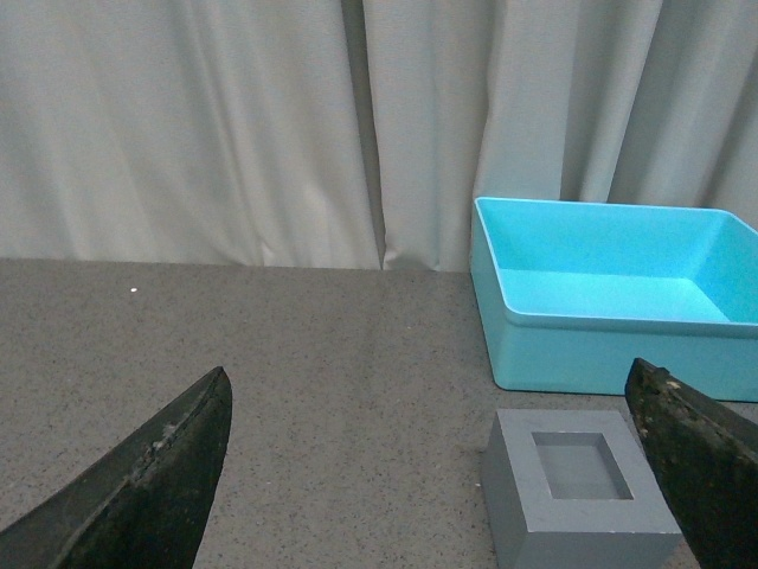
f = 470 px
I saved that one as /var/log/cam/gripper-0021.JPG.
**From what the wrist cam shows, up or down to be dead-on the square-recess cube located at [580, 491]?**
Go down to aim at the square-recess cube located at [580, 491].

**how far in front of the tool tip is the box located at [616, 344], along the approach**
About 0.256 metres, forward only.

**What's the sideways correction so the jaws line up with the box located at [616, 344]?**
For the box located at [616, 344]: 0.200 metres to the right.

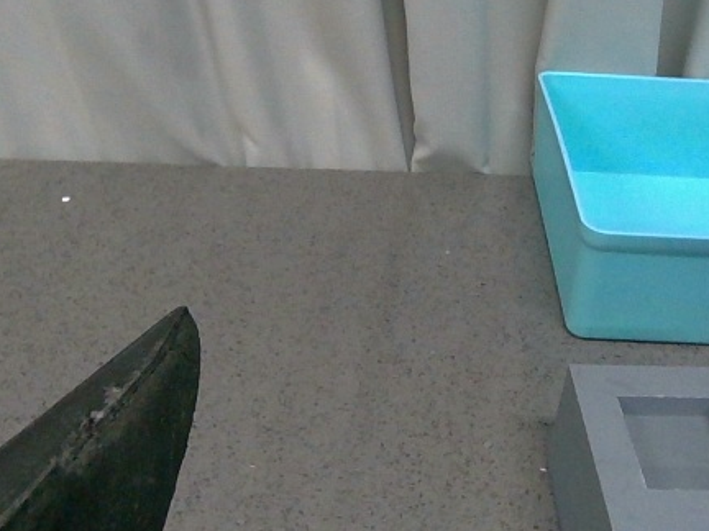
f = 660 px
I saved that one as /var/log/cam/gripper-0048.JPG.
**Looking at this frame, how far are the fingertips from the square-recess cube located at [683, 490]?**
Something like 0.239 metres.

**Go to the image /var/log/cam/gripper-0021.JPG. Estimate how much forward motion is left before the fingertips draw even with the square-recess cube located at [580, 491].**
Looks like 0.120 metres.

